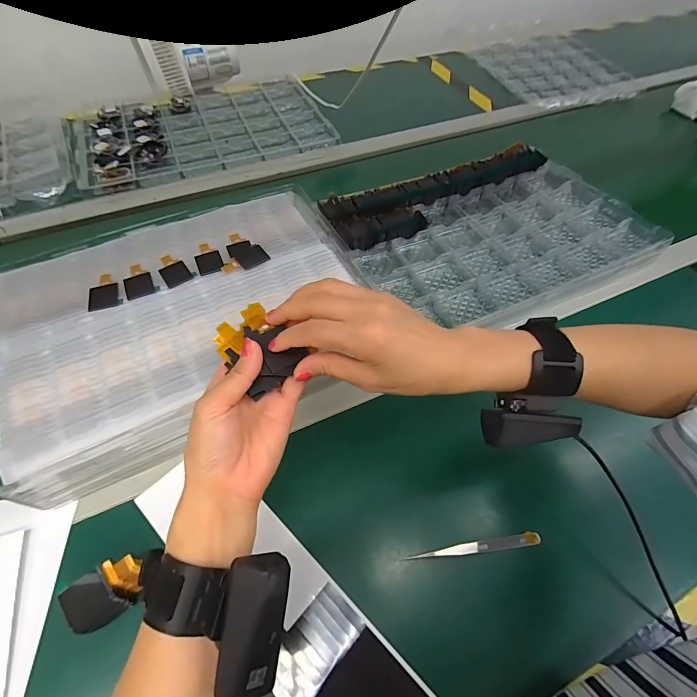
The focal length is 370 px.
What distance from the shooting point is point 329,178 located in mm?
2135

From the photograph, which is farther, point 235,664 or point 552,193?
point 552,193

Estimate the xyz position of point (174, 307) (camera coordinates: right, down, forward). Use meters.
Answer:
(-0.179, -0.042, 0.382)

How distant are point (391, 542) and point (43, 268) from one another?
0.598m

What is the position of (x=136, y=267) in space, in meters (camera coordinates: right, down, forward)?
(-0.234, -0.090, 0.408)

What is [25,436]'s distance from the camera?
11.93 inches

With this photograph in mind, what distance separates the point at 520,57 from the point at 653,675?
1213 millimetres

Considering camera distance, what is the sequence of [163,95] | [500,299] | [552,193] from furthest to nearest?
[163,95], [552,193], [500,299]

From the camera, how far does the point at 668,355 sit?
0.246 metres

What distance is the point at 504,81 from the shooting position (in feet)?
2.842

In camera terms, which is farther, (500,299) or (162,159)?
(162,159)

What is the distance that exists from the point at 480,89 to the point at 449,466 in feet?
2.795

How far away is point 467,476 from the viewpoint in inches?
21.35

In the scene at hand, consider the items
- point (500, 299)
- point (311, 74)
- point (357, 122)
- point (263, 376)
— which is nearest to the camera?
point (263, 376)

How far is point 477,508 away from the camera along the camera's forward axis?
1.745ft

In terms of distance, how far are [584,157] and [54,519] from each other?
123.9 centimetres

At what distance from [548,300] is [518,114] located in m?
0.557

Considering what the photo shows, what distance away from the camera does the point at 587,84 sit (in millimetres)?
897

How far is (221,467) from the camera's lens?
238 mm

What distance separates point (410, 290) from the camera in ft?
1.658

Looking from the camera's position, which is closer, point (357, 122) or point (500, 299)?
point (500, 299)

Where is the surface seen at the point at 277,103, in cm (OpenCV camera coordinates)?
(-14.6, -50.7, 76.6)

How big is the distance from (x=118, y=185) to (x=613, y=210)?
789 mm
